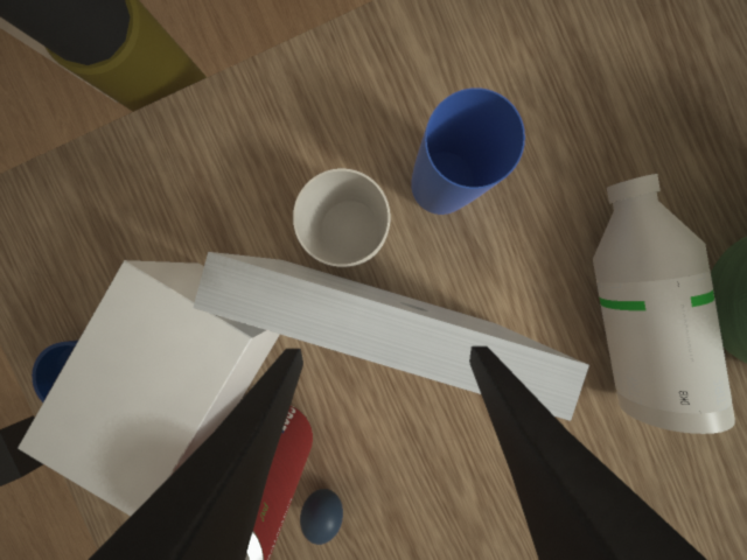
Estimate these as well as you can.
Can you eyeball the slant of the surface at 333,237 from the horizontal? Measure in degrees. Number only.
0
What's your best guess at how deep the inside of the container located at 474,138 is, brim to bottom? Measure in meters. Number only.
0.083
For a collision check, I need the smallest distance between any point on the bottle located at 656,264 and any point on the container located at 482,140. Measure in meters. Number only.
0.100
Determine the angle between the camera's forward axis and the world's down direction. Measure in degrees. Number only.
2
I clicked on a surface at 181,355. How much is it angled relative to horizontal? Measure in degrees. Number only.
0
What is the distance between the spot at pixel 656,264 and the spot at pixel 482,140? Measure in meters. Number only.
0.153
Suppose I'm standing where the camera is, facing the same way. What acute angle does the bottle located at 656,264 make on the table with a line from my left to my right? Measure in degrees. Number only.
78
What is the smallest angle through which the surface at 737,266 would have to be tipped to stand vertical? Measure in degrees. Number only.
17
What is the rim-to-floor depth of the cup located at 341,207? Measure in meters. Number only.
0.059
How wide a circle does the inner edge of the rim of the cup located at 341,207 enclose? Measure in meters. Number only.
0.064
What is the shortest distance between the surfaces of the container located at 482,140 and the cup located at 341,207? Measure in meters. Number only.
0.031
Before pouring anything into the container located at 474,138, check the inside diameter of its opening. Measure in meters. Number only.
0.058
